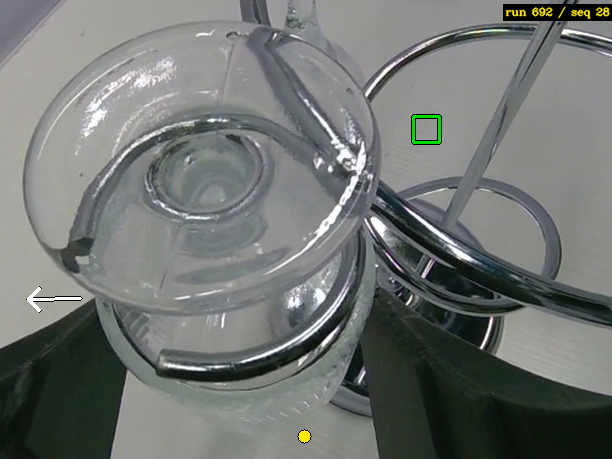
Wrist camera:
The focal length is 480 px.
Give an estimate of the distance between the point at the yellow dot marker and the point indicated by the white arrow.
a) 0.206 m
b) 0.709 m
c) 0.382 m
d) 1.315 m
a)
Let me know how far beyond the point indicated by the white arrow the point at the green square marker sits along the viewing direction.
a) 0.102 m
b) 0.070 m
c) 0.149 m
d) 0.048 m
b)
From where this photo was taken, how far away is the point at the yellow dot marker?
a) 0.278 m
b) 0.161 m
a)
